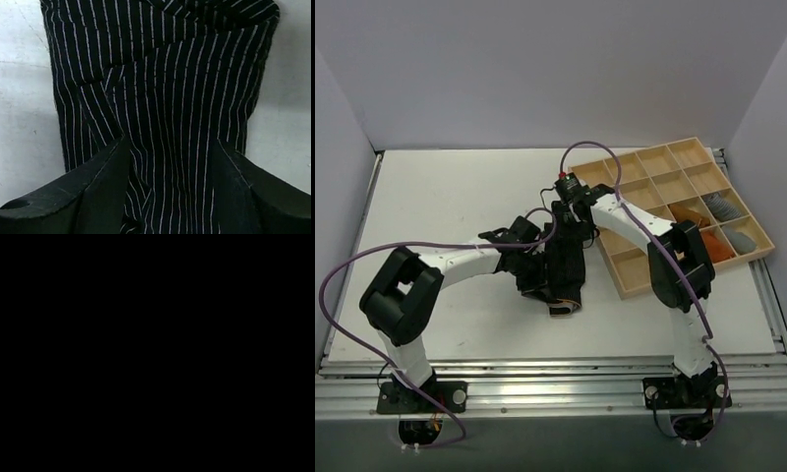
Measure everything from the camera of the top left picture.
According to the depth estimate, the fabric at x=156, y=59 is 0.159 metres from the camera.
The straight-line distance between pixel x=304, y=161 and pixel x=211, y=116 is 0.066 metres.
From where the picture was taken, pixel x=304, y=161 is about 0.187 metres away.
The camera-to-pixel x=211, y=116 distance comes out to 0.170 metres.
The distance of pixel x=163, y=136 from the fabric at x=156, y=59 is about 0.043 metres.
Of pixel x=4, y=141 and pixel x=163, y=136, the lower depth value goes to pixel x=163, y=136.
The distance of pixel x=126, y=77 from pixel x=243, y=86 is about 0.060 metres.
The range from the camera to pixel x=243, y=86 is 0.162 metres.
